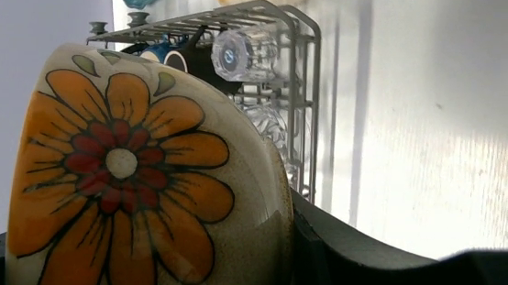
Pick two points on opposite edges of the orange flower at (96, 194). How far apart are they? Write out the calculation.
Physical span ≈ 4.5 cm
Edges: (13, 189), (233, 203)
Span in pixels = √((233 − 13)² + (203 − 189)²) = 220 px
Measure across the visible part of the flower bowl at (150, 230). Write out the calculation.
Physical span ≈ 6.6 cm
Edges: (10, 200), (290, 200)
Span in pixels = 290 − 10 = 280 px
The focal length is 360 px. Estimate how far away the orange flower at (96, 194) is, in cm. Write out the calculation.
Distance = focal length × physical span ÷ span in pixels = 360 × 4.5 ÷ 220 = 7.4 cm
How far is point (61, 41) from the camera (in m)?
0.651
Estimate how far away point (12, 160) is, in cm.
62.1
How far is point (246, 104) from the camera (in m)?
0.451
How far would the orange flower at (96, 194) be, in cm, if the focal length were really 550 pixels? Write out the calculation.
Distance = focal length × physical span ÷ span in pixels = 550 × 4.5 ÷ 220 = 11.2 cm
